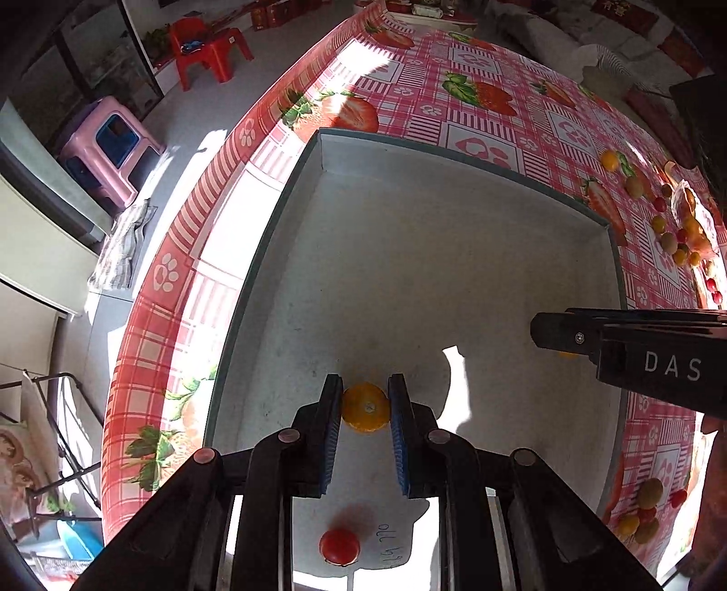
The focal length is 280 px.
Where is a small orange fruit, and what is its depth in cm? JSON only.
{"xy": [366, 408], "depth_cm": 10.9}
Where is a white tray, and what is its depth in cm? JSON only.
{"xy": [455, 155], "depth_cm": 14.1}
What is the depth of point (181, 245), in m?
0.11
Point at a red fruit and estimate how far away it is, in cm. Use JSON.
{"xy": [340, 544], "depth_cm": 9.5}
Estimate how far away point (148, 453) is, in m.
0.10
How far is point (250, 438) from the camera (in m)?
0.12
